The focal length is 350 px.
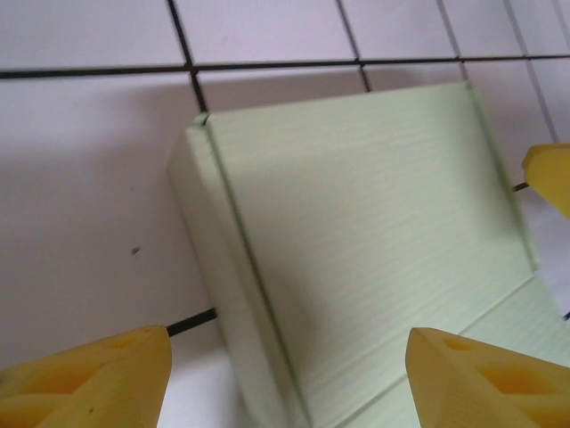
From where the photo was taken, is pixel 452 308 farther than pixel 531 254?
No

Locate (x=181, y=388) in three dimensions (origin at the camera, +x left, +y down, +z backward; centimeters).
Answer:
(3.7, 6.2, -12.5)

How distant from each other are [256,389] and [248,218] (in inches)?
2.34

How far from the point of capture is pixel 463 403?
0.07m

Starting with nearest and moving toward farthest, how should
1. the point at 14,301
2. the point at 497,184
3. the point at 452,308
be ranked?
the point at 14,301 → the point at 452,308 → the point at 497,184

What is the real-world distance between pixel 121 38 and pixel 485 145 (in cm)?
17.1

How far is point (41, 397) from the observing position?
59 mm

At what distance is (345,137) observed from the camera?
0.13m

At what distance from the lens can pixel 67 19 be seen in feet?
0.43

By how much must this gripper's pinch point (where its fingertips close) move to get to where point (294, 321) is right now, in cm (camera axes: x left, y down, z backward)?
(-0.2, -0.3, -1.2)

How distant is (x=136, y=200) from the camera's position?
130mm

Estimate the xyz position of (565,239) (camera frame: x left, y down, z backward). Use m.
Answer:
(-0.223, 0.018, -0.274)

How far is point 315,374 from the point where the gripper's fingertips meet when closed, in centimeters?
2.0

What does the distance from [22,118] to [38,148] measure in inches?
0.45

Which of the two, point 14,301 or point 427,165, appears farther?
point 427,165

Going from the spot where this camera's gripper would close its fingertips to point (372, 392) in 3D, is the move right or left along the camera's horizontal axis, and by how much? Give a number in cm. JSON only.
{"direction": "right", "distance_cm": 2.8}

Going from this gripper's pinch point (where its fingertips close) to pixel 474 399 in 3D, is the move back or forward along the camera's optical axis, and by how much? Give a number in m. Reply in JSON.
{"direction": "back", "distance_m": 0.031}

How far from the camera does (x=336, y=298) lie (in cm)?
11.4

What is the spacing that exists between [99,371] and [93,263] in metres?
0.06

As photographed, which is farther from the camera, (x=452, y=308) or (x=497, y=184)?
(x=497, y=184)

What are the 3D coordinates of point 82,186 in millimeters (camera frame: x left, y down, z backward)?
(70, -10, -122)

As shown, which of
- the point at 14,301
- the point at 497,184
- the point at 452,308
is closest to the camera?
the point at 14,301

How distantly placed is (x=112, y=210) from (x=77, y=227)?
13 mm

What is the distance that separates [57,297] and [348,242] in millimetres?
97

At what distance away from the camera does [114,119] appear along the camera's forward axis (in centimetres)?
13.1

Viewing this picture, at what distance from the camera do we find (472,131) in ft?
0.56

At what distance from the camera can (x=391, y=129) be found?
0.14 metres
